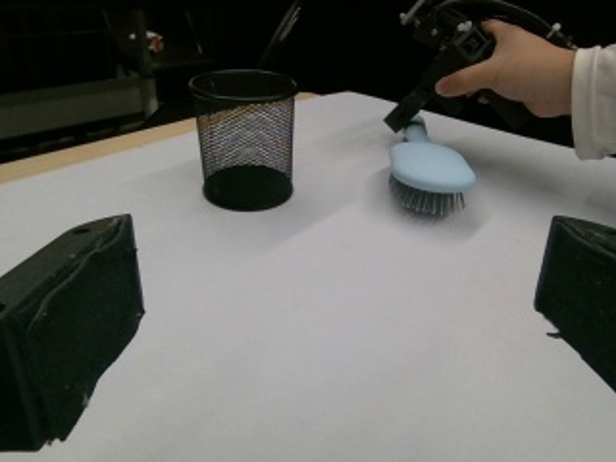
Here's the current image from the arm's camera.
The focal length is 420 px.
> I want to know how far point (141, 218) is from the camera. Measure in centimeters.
34.2 cm.
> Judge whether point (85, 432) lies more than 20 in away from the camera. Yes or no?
No.
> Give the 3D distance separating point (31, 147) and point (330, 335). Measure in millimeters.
2125 mm.
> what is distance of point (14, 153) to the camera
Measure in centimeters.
184.1 cm.
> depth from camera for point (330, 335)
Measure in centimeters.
24.6 cm.
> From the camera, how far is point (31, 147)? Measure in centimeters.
189.4 cm.
